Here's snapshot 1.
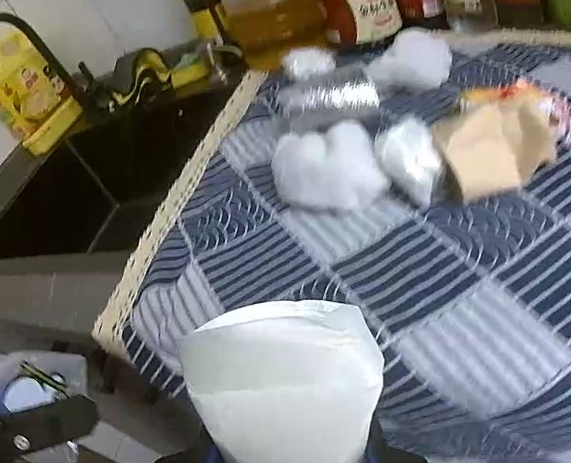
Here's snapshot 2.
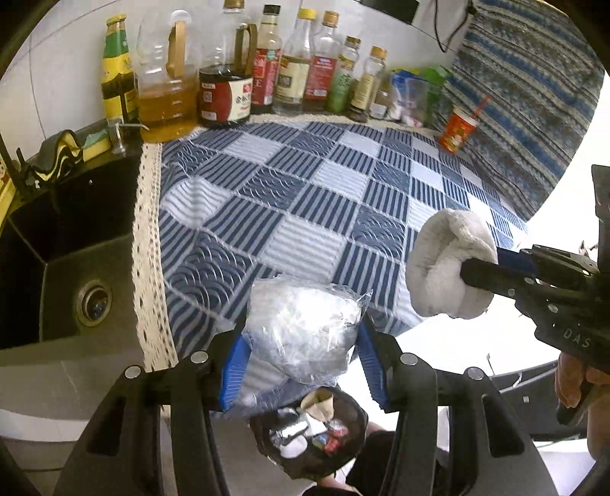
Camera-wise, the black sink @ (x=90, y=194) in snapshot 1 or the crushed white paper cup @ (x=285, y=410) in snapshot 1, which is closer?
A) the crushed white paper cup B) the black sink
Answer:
A
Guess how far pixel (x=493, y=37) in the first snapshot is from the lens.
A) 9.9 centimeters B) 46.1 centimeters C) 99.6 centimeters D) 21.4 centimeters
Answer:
B
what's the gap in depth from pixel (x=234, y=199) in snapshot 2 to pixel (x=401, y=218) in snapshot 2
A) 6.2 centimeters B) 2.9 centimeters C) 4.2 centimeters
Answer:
C
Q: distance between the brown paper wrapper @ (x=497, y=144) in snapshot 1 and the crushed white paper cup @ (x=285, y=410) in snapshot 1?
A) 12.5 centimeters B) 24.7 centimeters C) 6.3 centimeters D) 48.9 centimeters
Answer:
B
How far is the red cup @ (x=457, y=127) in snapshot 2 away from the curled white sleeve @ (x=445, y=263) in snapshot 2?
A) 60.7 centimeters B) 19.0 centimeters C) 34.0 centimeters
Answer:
A
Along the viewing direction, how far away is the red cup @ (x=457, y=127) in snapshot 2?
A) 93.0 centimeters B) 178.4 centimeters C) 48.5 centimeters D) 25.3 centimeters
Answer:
C
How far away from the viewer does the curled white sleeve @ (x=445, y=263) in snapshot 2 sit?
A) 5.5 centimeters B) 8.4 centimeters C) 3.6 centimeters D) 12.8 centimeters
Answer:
D
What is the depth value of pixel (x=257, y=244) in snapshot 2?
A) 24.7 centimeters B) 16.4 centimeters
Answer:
A
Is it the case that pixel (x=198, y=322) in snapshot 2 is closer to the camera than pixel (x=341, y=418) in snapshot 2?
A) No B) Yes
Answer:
B
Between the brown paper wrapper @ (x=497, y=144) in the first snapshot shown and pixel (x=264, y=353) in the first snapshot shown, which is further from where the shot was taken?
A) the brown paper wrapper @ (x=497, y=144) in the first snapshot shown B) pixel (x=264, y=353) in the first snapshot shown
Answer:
A
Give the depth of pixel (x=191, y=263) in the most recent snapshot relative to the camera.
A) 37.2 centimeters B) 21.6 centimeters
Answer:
B
